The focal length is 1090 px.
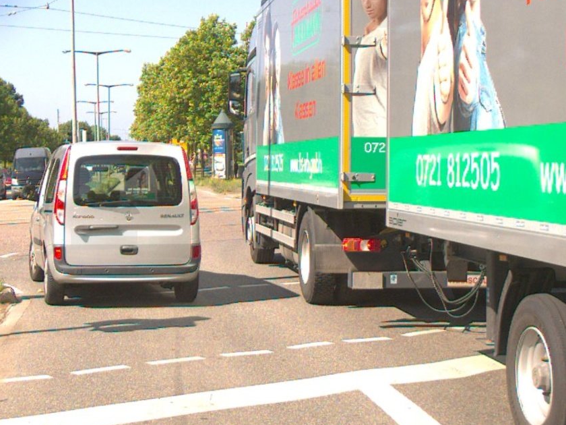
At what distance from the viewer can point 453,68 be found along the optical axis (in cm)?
732

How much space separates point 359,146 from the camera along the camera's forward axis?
1025 centimetres

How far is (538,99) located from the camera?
5832mm

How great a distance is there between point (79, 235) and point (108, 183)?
0.61 m

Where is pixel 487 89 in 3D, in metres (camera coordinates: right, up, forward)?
(1.21, 0.70, 6.63)

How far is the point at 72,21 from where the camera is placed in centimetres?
4720

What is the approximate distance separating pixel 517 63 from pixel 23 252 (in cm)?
1501

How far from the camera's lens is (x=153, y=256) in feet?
38.1

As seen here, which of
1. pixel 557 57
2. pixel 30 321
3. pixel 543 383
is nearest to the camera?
pixel 557 57

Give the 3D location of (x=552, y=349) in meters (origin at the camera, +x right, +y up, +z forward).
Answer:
(1.43, -0.70, 6.09)

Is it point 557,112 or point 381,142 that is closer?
point 557,112

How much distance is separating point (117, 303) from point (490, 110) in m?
6.65

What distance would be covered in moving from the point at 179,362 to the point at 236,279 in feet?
20.6

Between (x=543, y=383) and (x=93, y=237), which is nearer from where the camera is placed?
(x=543, y=383)

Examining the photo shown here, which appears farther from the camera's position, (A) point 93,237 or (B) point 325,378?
(A) point 93,237

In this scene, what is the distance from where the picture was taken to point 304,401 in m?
7.37

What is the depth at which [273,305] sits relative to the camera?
12224mm

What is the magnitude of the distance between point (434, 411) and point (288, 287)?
7.02 m

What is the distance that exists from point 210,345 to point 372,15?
330cm

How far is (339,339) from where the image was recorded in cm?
985

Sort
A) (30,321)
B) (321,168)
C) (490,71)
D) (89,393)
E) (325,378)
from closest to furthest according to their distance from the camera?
(490,71), (89,393), (325,378), (321,168), (30,321)

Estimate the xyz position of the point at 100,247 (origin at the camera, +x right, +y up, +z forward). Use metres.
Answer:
(-1.93, -0.36, 11.47)

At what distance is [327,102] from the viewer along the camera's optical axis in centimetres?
1035
